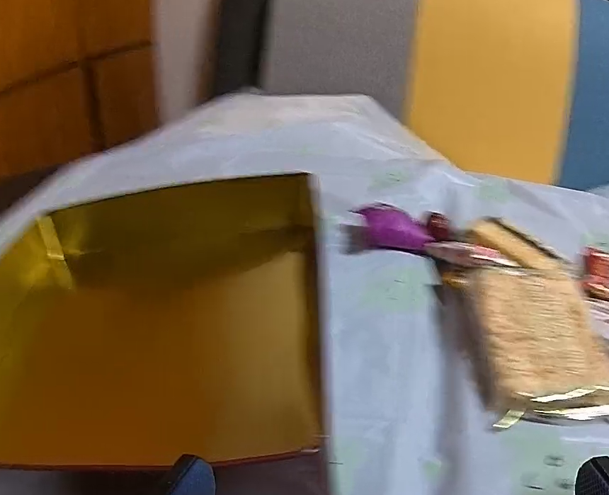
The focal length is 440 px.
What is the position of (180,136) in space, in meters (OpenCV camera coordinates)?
(-0.205, -0.184, 0.678)

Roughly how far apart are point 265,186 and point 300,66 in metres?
0.738

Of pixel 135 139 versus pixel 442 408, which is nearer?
pixel 442 408

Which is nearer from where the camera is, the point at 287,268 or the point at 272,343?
the point at 272,343

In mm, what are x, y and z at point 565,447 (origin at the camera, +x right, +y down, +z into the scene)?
(130, 98, 174)

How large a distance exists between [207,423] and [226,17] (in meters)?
1.112

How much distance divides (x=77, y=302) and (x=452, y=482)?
292 millimetres

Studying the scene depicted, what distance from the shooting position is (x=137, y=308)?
0.297 meters

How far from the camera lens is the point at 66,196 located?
50.6 cm

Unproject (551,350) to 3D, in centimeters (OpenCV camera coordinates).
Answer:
(13.8, 5.5, 21.2)

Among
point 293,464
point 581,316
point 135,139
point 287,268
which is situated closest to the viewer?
point 293,464

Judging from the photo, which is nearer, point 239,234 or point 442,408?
point 442,408

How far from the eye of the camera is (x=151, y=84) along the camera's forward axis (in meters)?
1.283

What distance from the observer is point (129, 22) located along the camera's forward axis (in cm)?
109.6

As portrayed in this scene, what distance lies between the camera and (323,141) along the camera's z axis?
1.908 ft

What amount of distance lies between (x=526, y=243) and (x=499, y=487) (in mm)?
211

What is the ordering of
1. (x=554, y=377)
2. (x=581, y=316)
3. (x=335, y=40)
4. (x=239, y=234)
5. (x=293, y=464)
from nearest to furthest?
(x=293, y=464)
(x=554, y=377)
(x=581, y=316)
(x=239, y=234)
(x=335, y=40)

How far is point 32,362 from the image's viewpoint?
254 mm

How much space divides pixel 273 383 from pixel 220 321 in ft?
0.215

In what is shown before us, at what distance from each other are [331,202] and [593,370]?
0.898 ft

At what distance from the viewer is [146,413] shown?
21.7 cm

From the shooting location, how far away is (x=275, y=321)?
10.81 inches

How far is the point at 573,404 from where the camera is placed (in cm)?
19.0
